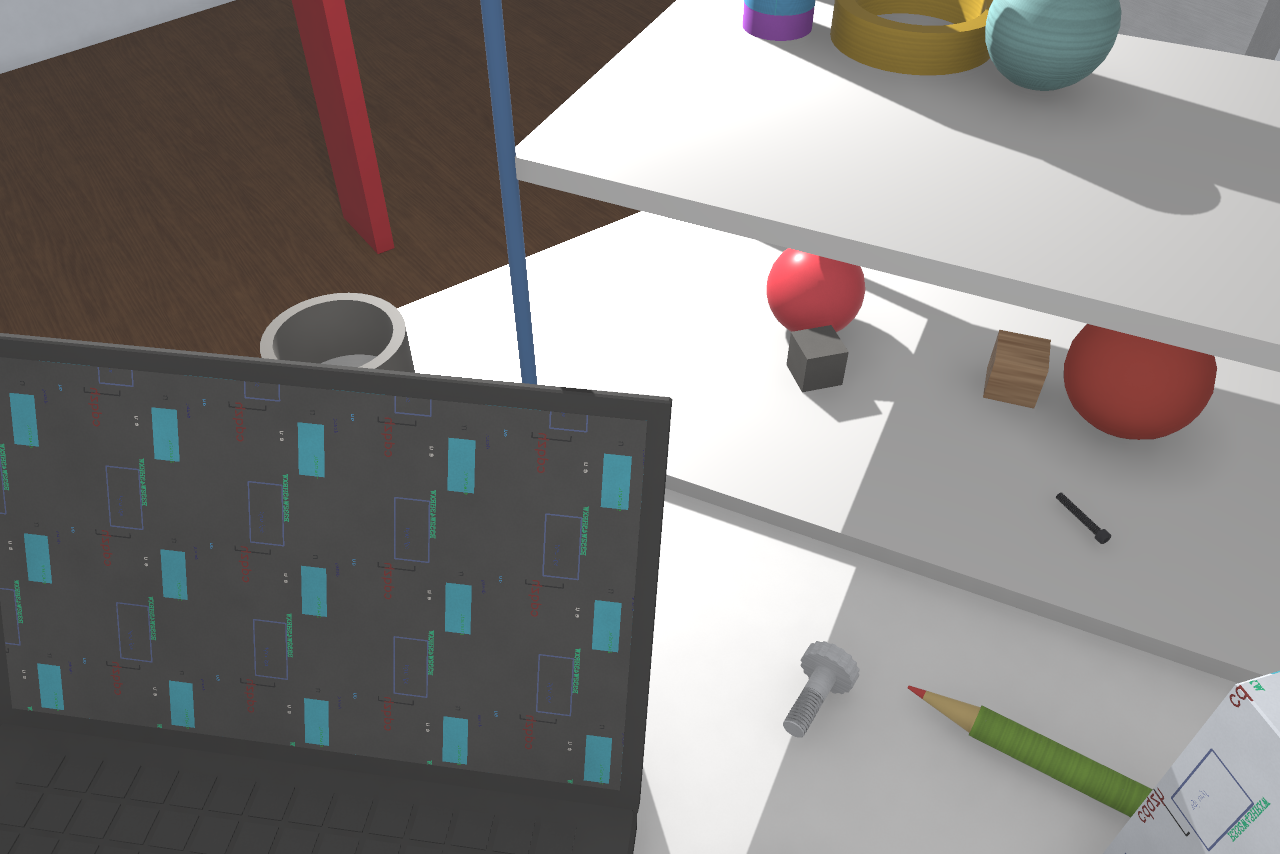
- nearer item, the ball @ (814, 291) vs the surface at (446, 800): surface at (446, 800)
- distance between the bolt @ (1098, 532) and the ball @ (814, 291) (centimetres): 23
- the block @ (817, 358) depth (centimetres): 64
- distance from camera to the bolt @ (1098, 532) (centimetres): 57
